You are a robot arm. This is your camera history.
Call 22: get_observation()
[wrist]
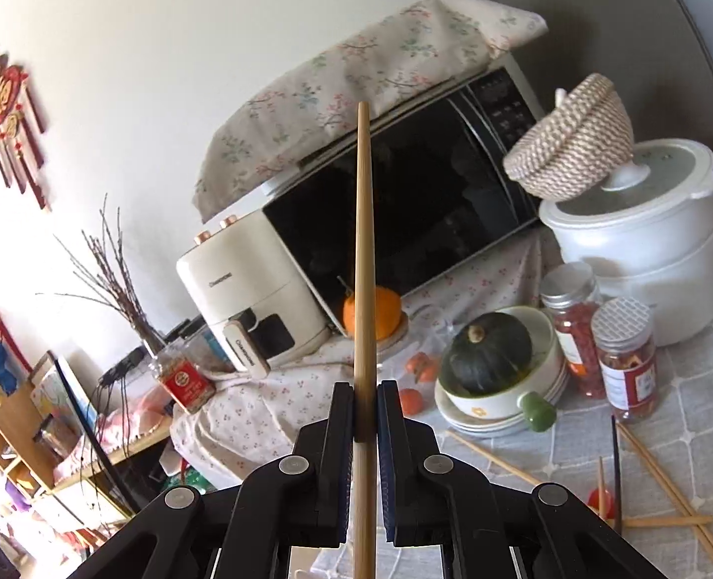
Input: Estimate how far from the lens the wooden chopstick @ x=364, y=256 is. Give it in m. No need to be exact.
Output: 0.14 m
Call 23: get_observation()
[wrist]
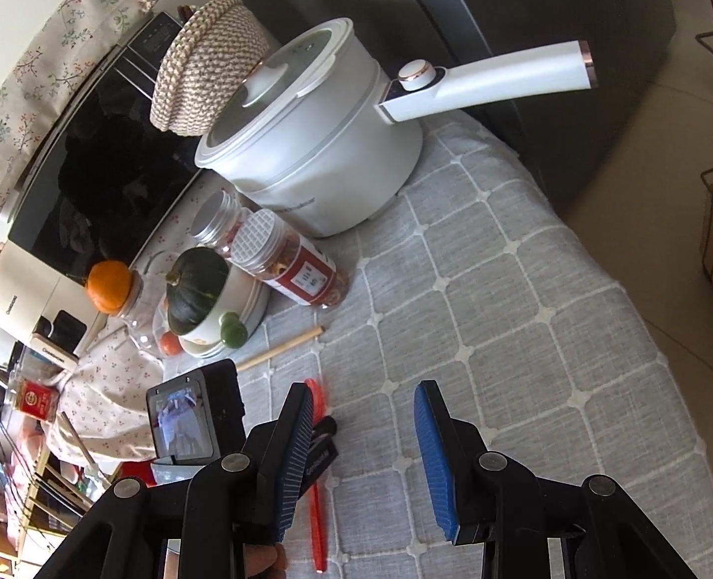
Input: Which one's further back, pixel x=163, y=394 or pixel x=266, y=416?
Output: pixel x=266, y=416
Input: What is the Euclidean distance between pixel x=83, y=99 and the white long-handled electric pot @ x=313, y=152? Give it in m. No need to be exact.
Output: 0.42 m
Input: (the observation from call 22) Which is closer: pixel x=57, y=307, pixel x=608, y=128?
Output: pixel x=608, y=128
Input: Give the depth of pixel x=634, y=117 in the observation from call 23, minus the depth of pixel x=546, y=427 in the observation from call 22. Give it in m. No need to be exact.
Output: 0.31 m
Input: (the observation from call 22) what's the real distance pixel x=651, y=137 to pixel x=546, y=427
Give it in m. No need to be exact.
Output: 0.53 m
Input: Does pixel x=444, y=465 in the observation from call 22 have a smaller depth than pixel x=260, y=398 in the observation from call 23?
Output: yes
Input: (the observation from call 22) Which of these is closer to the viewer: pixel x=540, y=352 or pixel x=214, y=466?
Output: pixel x=540, y=352
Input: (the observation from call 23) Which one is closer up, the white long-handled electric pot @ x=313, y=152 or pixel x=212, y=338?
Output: the white long-handled electric pot @ x=313, y=152
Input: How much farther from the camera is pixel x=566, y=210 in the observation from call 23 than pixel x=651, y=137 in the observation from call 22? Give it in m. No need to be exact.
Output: 0.17 m
